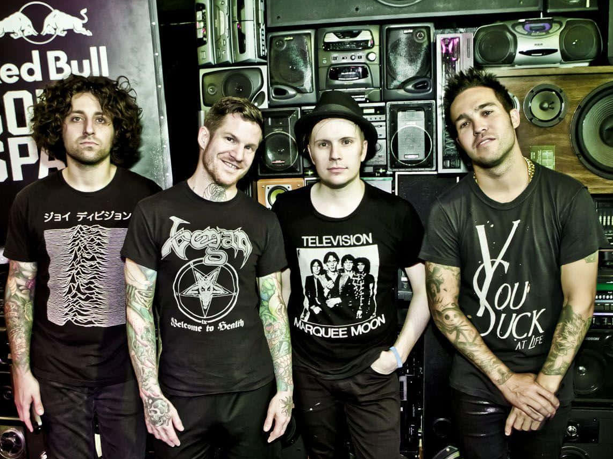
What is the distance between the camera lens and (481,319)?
1.86 metres

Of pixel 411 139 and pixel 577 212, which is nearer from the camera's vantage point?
pixel 577 212

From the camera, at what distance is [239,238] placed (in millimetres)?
1730

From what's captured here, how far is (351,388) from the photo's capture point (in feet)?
6.14

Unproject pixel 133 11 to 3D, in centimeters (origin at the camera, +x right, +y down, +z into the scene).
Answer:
(-92, -116, 241)

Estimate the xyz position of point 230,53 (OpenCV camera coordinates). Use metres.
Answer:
(-0.43, -0.99, 2.56)

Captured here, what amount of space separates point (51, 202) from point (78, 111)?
1.37ft

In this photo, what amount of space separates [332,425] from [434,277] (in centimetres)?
76

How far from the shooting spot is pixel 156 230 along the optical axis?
65.1 inches

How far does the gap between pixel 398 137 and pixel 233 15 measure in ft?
3.74

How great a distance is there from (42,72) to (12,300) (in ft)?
4.27

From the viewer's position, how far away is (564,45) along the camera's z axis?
2424mm

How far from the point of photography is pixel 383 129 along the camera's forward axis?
8.24ft

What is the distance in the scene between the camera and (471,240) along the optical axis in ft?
6.10

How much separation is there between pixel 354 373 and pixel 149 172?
61.5 inches

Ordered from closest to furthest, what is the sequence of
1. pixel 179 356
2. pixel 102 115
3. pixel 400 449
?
pixel 179 356, pixel 102 115, pixel 400 449

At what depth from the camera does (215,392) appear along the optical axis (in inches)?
64.9

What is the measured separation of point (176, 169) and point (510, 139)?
195cm

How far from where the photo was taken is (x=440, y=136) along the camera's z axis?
96.5 inches

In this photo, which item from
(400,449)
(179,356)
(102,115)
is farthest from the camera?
(400,449)

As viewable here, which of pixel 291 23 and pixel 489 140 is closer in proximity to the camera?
pixel 489 140

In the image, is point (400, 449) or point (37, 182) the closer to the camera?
point (37, 182)

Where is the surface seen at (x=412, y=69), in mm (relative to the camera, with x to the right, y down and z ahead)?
(568, -863, 2493)
